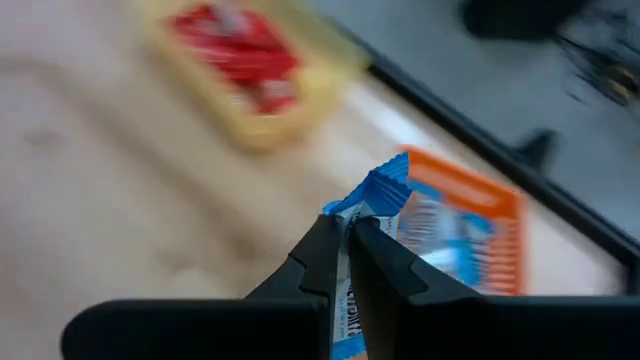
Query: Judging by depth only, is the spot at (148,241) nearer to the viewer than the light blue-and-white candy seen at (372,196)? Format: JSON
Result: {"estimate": false}
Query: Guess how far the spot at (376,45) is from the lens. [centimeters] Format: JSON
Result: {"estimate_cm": 178.4}
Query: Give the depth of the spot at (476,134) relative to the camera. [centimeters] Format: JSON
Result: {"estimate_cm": 34.9}
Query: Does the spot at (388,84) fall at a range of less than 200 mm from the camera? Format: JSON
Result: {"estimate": false}
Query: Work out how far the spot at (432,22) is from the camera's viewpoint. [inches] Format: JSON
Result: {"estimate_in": 79.2}
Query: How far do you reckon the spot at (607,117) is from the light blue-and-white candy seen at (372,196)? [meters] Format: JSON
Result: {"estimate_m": 2.649}
